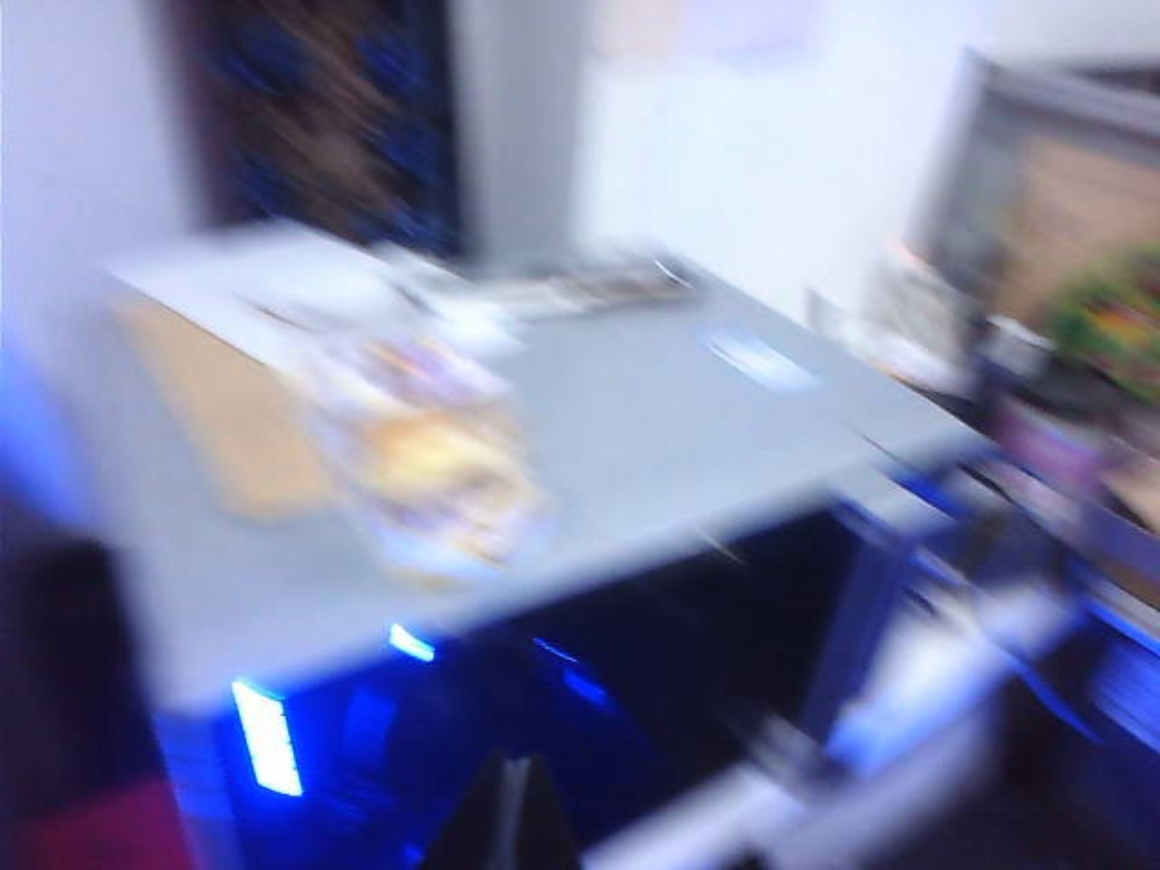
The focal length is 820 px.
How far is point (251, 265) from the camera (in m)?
0.55
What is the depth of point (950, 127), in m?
1.08
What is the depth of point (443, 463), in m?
0.33
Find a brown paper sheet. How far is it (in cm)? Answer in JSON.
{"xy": [240, 415], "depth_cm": 41.0}
